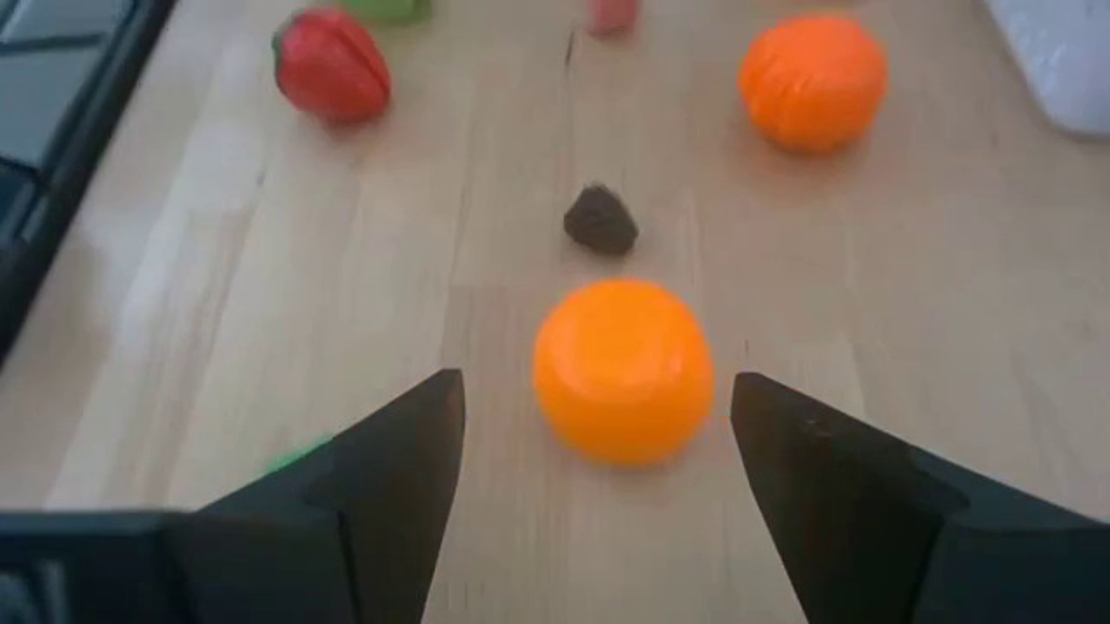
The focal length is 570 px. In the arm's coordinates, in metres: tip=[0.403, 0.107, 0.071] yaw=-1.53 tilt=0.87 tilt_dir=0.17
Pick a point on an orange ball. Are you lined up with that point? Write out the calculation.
Orange ball: pixel (623, 371)
Going straight down, the gripper lands at: (620, 459)
Error right in the image ≈ 0.003 m
Error up in the image ≈ 0.019 m
Image right, in the arm's axes = (cos(yaw), sin(yaw)) = (cos(-1.53), sin(-1.53)) = (0.041, -0.999)
Image up, in the arm's axes = (-sin(yaw), cos(yaw)) = (0.999, 0.041)
Move = error right × image right + error up × image up = 0.003 × (0.041, -0.999) + 0.019 × (0.999, 0.041) = (0.019, -0.002) m
Goal = tip + move = (0.403, 0.107) + (0.019, -0.002) = (0.422, 0.105) m
Distance to move = √(0.019² + (-0.002)²) = 0.019 m
Lined up (within 0.02 m)? 0.019 < 0.02, so yes
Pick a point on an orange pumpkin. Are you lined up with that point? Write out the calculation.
Orange pumpkin: pixel (812, 78)
Going straight down, the gripper lands at: (620, 459)
Error right in the image ≈ 0.074 m
Error up in the image ≈ 0.128 m
Image right, in the arm's axes = (cos(yaw), sin(yaw)) = (cos(-1.53), sin(-1.53)) = (0.041, -0.999)
Image up, in the arm's axes = (-sin(yaw), cos(yaw)) = (0.999, 0.041)
Move = error right × image right + error up × image up = 0.074 × (0.041, -0.999) + 0.128 × (0.999, 0.041) = (0.131, -0.069) m
Goal = tip + move = (0.403, 0.107) + (0.131, -0.069) = (0.534, 0.038) m
Distance to move = √(0.131² + (-0.069)²) = 0.148 m
Lined up (within 0.02 m)? 0.148 ≥ 0.02, so no
